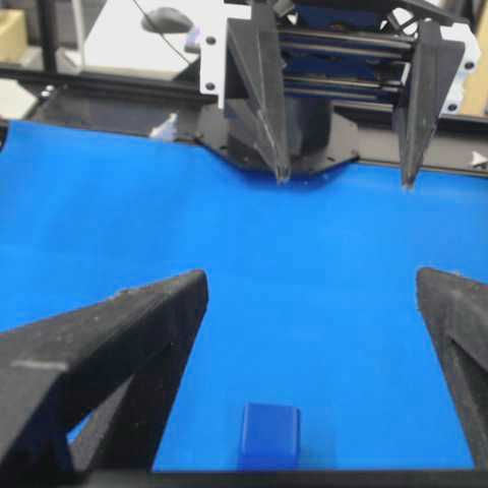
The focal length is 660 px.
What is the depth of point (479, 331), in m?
0.11
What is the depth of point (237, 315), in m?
0.56
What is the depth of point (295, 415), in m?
0.43
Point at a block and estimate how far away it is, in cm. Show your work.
Pixel: (269, 433)
Opposite edges: (241, 436), (300, 436)
Span in pixels = 300 − 241 = 59 px
Physical span ≈ 3.7 cm
Depth = focal length × physical span / span in pixels = 660 × 3.7 / 59 = 41.4 cm
